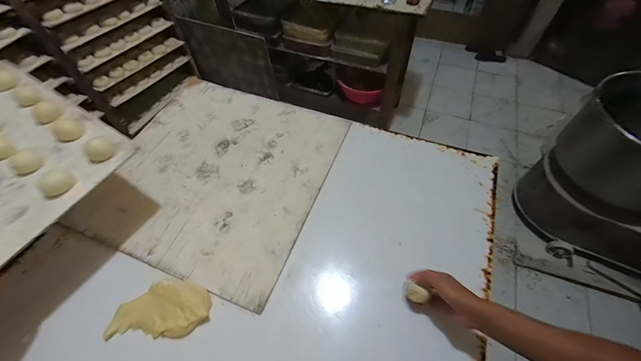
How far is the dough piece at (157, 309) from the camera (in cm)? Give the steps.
Edges: (116, 310), (211, 307)
Actual span ≈ 18.8 cm
Span in pixels = sqrt((211 - 116)^2 + (310 - 307)^2) = 95 px
Focal length ≈ 290 px
Distance = focal length * actual span / span in pixels = 290 * 18.8 / 95 = 57.4 cm
